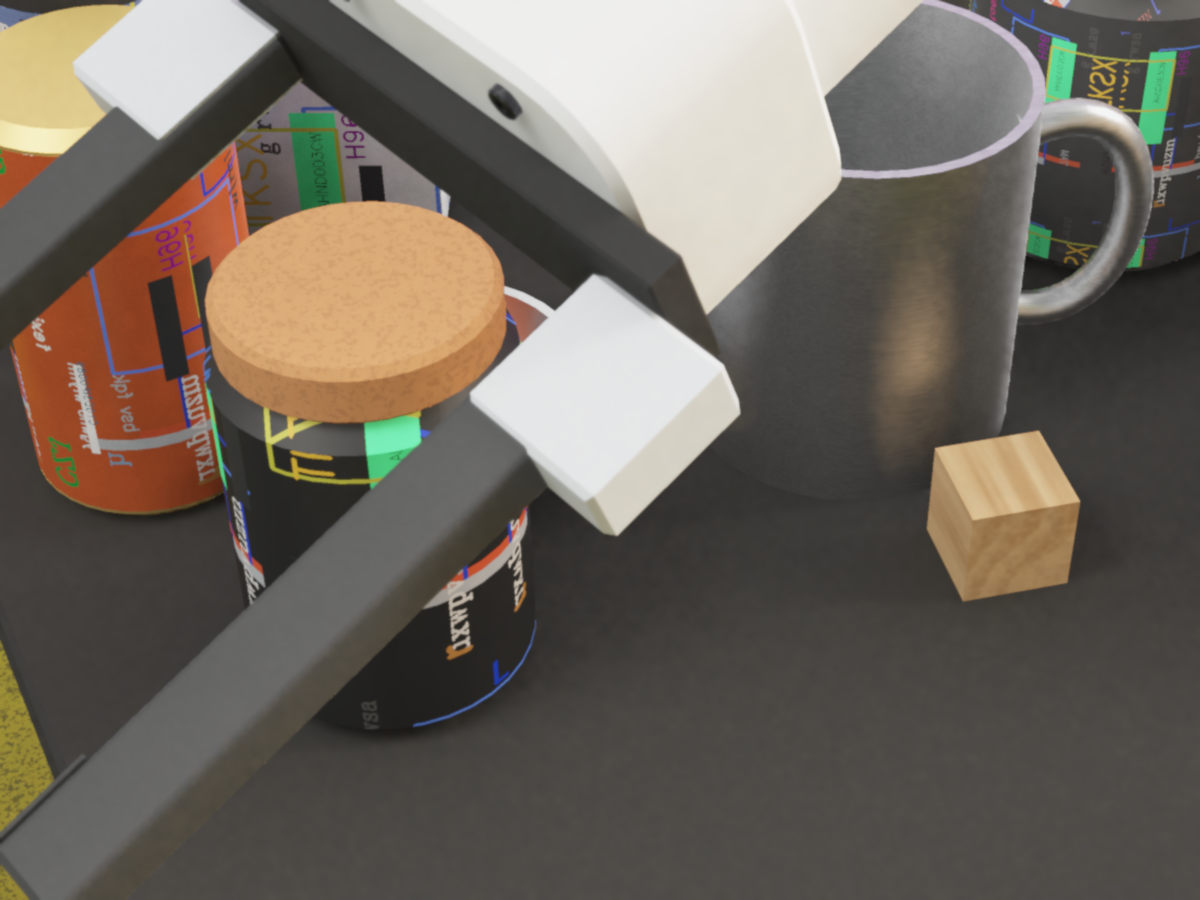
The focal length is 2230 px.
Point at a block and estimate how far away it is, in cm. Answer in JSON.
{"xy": [1002, 515], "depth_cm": 55.1}
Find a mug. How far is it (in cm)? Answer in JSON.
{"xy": [913, 265], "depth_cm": 54.9}
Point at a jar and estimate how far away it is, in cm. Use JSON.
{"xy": [343, 405], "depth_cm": 47.0}
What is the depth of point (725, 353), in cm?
58.8
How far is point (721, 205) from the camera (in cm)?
28.5
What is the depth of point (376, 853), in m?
0.511
